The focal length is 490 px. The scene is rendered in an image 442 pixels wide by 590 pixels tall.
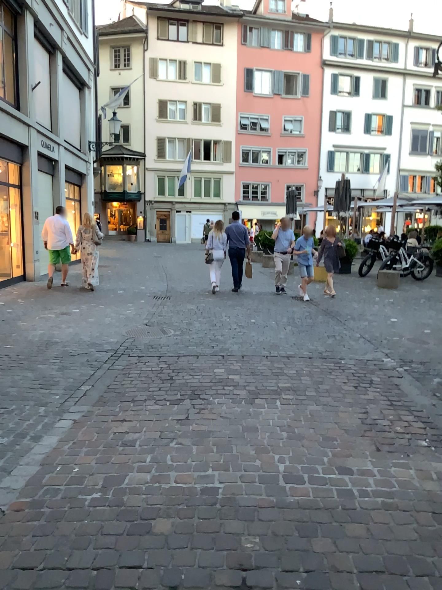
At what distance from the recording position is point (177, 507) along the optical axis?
2.34 m

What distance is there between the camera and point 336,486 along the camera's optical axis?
2.53 meters

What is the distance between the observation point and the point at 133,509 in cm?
233

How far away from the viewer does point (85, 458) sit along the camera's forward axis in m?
2.88

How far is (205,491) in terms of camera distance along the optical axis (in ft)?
8.15

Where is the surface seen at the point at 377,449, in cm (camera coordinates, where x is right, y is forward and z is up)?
(97, 298, -99)

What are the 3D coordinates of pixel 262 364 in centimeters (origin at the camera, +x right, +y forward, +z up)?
(42, 487, -76)

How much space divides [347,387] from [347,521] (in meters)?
2.07

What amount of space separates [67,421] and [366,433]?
2067 millimetres

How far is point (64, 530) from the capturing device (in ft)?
7.20

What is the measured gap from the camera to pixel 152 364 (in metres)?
4.91

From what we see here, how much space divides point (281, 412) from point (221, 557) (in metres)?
1.68

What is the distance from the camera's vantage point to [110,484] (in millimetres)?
2582

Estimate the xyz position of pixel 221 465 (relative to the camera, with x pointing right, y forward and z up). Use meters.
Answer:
(0.01, 2.76, -1.00)

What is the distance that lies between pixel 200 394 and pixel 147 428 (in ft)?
2.63

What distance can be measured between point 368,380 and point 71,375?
107 inches

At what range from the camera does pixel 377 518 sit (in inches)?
88.7
